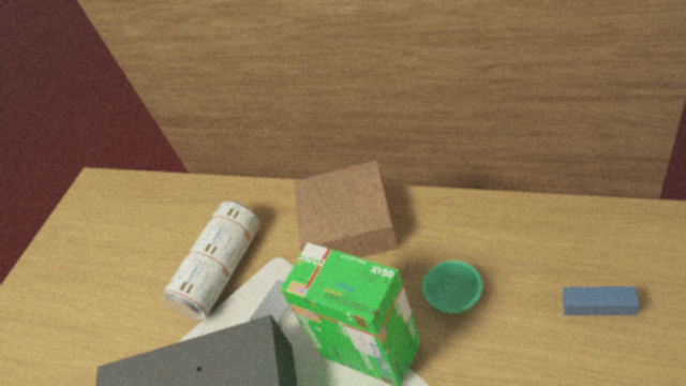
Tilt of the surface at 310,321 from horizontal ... 90°
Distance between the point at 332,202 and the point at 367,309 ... 215 mm
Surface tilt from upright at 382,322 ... 0°
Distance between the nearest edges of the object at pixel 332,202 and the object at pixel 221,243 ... 50 mm
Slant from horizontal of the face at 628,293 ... 0°
